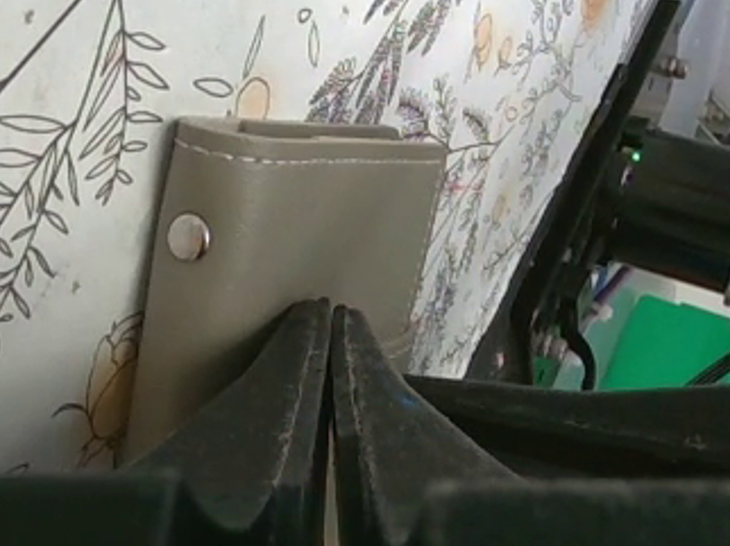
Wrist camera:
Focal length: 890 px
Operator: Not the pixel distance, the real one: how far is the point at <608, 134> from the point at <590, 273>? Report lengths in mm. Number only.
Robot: 60
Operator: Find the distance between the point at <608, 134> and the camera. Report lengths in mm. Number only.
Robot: 380
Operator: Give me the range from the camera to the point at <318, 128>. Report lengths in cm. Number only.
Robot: 14.9
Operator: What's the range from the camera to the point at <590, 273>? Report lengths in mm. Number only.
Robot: 391
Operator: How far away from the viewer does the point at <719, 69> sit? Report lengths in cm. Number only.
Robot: 68.3
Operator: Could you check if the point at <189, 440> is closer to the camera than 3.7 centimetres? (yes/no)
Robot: No.
